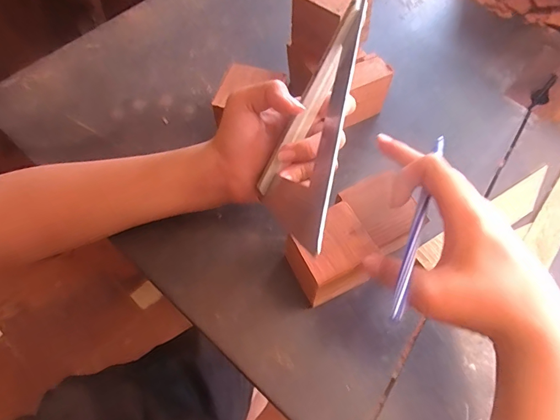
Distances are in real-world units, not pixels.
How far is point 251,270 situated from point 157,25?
0.340 meters

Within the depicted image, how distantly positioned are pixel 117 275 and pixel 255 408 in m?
0.615

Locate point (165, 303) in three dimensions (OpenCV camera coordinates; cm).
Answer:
(-32.6, 26.7, 117.6)

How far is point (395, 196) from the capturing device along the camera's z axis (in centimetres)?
28.2

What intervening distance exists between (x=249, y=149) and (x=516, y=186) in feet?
0.859

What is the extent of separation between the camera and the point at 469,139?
0.424 metres

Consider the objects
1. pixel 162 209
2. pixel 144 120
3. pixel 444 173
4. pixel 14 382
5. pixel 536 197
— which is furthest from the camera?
pixel 14 382

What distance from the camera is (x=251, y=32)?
510 millimetres

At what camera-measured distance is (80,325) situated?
3.845 ft

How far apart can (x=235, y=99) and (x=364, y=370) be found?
0.230 metres

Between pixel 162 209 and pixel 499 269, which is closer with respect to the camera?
pixel 499 269

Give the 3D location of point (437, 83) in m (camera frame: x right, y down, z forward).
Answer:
(0.178, -0.143, 0.463)

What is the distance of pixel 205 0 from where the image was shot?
0.534 meters

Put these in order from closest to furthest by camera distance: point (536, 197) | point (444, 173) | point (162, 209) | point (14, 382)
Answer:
point (444, 173)
point (162, 209)
point (536, 197)
point (14, 382)

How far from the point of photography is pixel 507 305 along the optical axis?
22.5cm

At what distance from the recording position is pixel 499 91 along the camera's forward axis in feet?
1.512

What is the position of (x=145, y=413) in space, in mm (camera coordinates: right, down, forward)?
(-138, 208, 424)

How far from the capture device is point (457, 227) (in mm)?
247

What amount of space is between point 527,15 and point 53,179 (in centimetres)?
57.2

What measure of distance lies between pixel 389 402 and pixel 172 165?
0.808 ft

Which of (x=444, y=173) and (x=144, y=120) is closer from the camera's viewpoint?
(x=444, y=173)

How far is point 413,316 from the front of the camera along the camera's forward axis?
0.331 meters

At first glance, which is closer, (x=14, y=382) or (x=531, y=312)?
(x=531, y=312)
